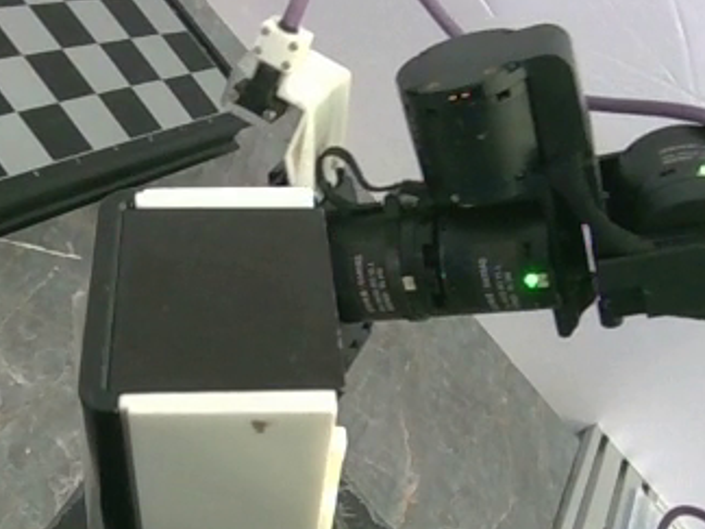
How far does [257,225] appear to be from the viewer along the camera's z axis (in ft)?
0.309

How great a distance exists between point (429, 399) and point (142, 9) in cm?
35.2

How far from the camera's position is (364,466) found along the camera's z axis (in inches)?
24.09

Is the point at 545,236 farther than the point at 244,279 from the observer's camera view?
Yes

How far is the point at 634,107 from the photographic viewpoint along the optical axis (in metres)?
0.679

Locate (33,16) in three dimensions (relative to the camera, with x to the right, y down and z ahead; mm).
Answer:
(-197, -152, 573)

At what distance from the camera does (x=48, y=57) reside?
55.9 centimetres

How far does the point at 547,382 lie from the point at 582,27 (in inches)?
11.87

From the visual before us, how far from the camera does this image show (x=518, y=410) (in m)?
0.808

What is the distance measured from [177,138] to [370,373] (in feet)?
0.709

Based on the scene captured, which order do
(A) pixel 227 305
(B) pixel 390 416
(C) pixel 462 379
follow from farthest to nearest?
1. (C) pixel 462 379
2. (B) pixel 390 416
3. (A) pixel 227 305

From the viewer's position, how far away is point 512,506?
71.3 cm

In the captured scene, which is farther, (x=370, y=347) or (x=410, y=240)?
(x=370, y=347)

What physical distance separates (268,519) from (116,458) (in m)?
0.017

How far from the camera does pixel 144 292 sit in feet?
0.284

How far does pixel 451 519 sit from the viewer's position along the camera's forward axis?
0.649 meters

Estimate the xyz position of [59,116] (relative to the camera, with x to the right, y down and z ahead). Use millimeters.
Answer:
(-170, -85, 535)

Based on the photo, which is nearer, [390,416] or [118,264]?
[118,264]

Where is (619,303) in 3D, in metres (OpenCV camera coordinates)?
(0.108, 0.017, 0.405)

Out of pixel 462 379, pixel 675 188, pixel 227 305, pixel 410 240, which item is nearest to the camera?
pixel 227 305

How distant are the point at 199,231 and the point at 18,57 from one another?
0.495 m

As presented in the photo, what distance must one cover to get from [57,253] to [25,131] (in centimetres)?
7.0

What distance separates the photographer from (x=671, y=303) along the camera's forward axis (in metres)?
0.398
